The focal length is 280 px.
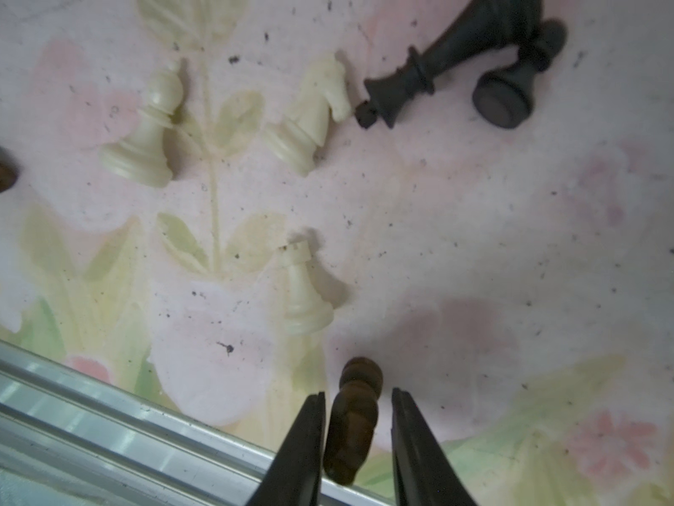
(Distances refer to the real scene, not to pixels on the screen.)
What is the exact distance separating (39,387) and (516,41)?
0.250 meters

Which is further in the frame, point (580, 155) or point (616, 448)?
point (616, 448)

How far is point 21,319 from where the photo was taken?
149 millimetres

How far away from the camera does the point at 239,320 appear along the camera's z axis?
119mm

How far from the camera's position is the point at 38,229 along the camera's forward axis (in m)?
0.130

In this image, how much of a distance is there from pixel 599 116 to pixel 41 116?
18.9 cm

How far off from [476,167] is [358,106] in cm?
3.9

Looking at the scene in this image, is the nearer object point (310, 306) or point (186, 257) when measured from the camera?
point (310, 306)

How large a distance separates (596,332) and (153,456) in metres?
0.207

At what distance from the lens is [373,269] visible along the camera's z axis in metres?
0.100

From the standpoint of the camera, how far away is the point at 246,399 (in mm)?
131

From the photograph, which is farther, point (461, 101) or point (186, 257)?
point (186, 257)

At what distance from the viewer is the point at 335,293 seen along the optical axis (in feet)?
0.349

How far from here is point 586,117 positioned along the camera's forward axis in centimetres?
7.4

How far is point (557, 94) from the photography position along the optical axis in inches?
2.90

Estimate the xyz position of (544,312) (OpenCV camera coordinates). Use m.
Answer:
(0.069, 0.018, 0.091)

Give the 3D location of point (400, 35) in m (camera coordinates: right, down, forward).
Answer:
(0.018, -0.058, 0.079)
